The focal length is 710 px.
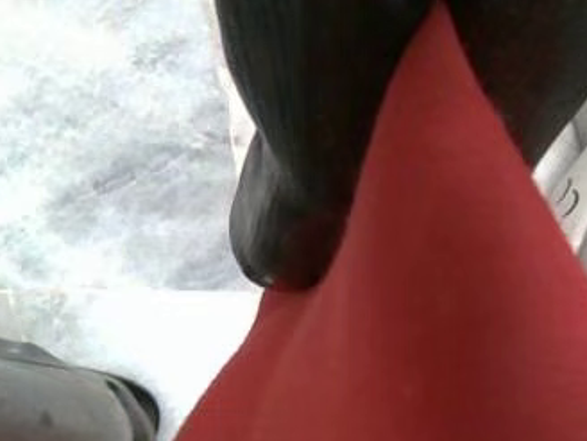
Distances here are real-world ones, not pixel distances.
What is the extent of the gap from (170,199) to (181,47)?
0.15 meters

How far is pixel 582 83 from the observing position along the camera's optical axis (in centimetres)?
6.7

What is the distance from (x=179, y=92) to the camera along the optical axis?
66.5cm

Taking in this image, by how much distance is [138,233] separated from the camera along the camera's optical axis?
62.1 cm

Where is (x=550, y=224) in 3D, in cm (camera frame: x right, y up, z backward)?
(2.3, 0.0, -6.2)

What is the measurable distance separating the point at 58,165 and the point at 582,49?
23.95 inches

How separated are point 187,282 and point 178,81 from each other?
0.19m

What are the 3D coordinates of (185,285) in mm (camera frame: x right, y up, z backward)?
(-93, -58, -616)

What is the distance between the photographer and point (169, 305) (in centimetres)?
60.9

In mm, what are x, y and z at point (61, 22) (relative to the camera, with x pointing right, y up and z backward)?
(-210, 179, -663)

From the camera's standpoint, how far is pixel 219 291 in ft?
2.03

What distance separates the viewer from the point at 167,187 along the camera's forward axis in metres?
0.64

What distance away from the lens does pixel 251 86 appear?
0.07 metres

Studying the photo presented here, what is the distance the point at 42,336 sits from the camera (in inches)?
22.94

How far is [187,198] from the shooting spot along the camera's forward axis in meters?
0.64

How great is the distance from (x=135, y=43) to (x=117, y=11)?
1.42 inches
